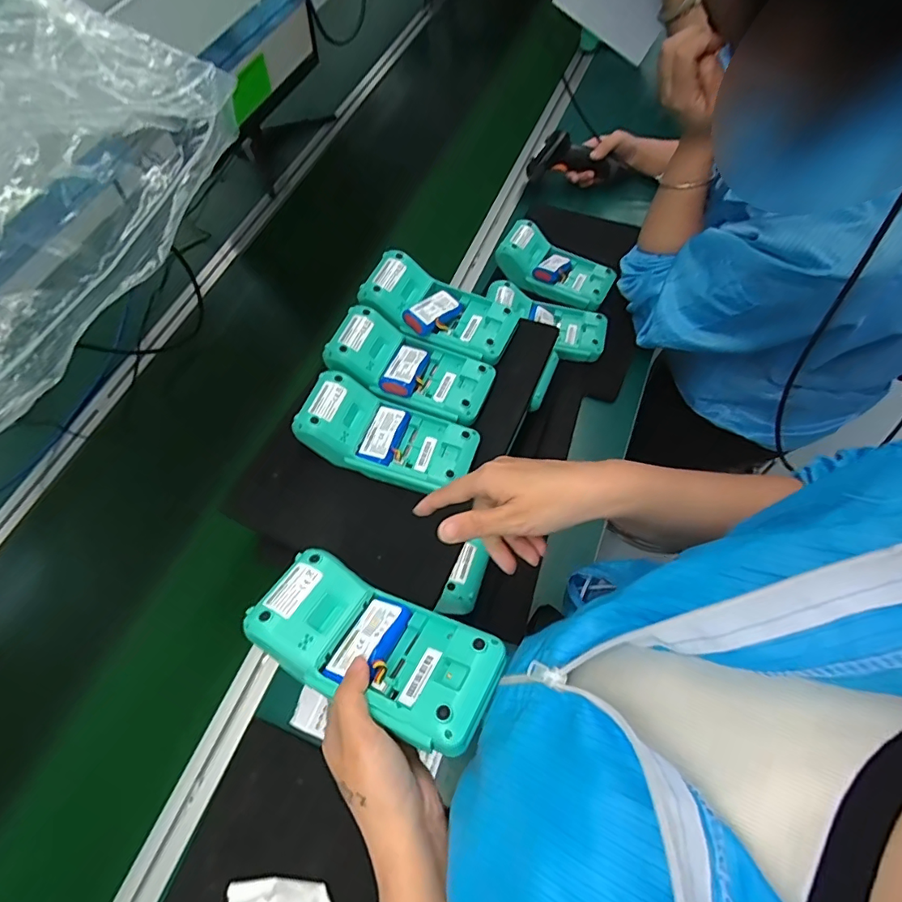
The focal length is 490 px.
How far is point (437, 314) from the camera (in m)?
0.545
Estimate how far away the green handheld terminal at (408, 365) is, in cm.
53.8
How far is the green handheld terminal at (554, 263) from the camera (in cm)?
75.8
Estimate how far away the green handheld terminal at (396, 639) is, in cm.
33.8
